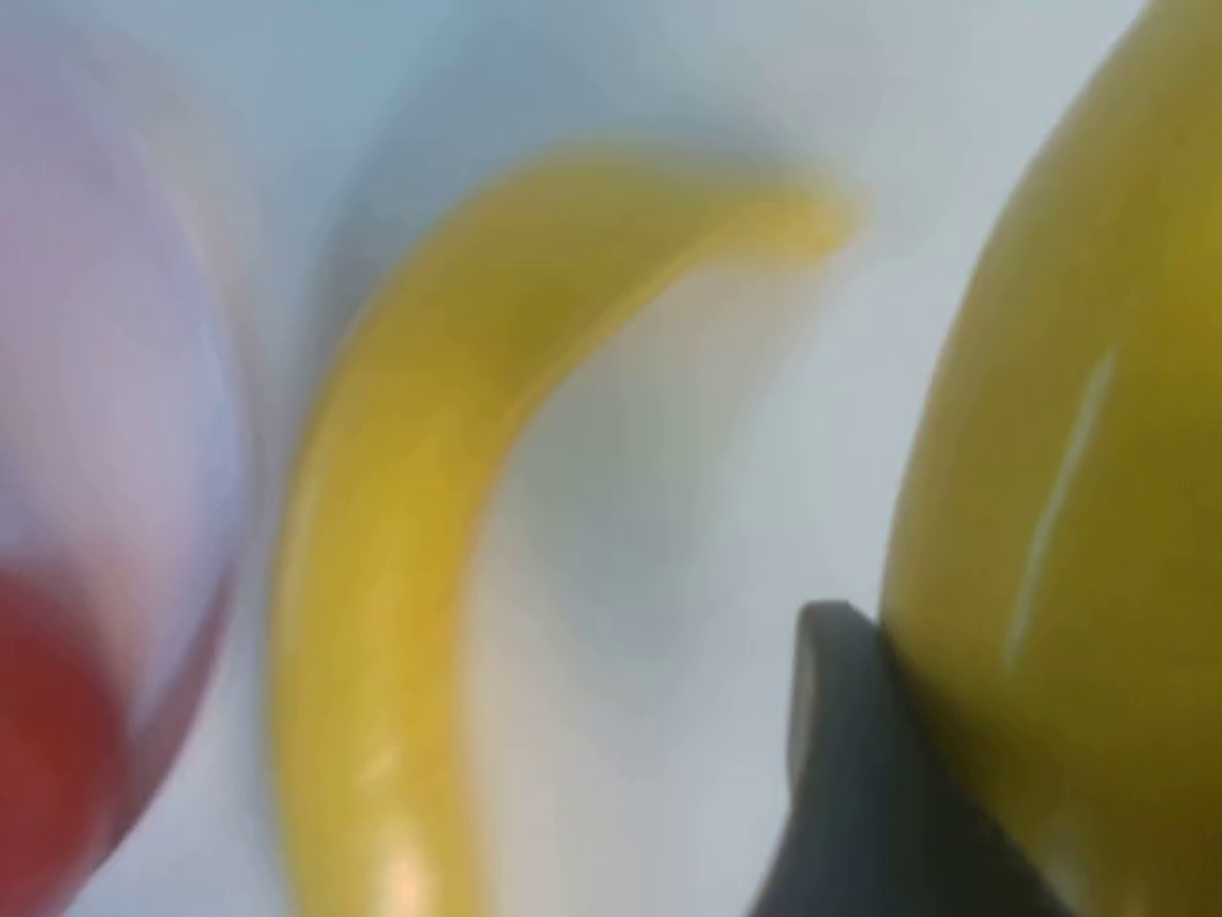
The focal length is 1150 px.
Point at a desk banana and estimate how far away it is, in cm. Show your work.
Location: (411, 572)
Edge pixels: (290, 864), (661, 163)
Apparent size = √((661 - 290)² + (864 - 163)²) = 793 px
Real size ≈ 14.3 cm
Distance from the camera = focal length × real size / apparent size = 1150 × 14.3 / 793 = 20.7 cm
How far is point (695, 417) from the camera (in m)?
0.223
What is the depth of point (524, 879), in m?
0.237
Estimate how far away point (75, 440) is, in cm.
24.0
